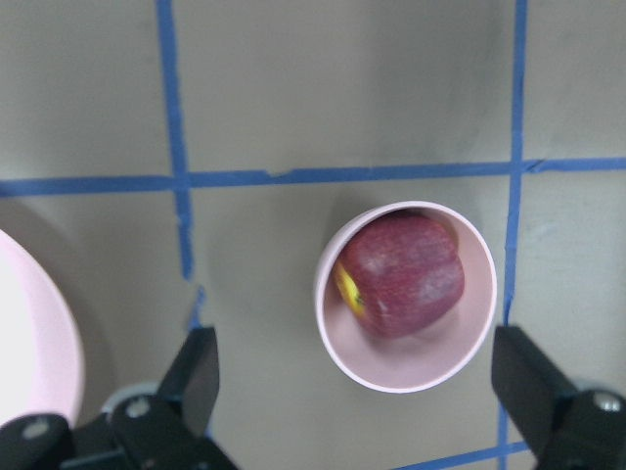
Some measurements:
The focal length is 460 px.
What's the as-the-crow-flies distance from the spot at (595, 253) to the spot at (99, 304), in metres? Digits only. 0.379
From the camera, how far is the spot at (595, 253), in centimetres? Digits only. 38.0
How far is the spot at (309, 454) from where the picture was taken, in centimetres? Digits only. 34.3
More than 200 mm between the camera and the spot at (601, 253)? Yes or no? yes
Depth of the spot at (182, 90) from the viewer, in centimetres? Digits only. 27.6
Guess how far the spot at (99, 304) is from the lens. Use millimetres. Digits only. 285
